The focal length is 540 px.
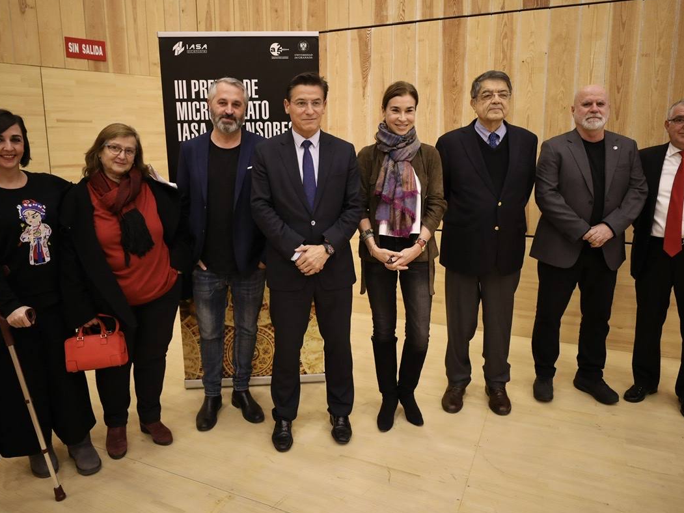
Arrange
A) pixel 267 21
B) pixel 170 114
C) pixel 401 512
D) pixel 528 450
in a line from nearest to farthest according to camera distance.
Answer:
1. pixel 401 512
2. pixel 528 450
3. pixel 170 114
4. pixel 267 21

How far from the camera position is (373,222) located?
9.16 feet

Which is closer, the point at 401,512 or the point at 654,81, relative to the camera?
the point at 401,512

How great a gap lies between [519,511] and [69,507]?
1932 mm

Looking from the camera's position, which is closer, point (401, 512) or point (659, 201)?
point (401, 512)

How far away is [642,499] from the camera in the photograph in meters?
2.37

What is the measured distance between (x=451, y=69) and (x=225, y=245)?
260 cm

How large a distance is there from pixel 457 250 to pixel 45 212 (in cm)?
202

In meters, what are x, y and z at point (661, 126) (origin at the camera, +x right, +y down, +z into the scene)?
(2.25, -0.91, 3.81)

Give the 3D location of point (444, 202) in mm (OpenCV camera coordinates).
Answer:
(527, -279, 2785)

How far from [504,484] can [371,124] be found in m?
3.28

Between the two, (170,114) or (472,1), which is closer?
(170,114)

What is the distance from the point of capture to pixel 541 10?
13.2ft

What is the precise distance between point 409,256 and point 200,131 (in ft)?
5.10

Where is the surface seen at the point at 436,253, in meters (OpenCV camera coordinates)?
(0.49, -0.02, 2.85)

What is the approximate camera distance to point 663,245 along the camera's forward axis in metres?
3.02

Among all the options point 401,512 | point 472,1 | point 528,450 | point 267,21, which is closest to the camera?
point 401,512

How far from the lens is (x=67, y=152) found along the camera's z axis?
4.51 metres

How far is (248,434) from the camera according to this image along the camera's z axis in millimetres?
2963

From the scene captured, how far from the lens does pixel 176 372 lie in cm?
380

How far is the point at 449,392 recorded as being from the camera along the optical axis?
3222 mm

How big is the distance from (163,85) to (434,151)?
5.57 feet

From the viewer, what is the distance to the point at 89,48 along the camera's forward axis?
453cm
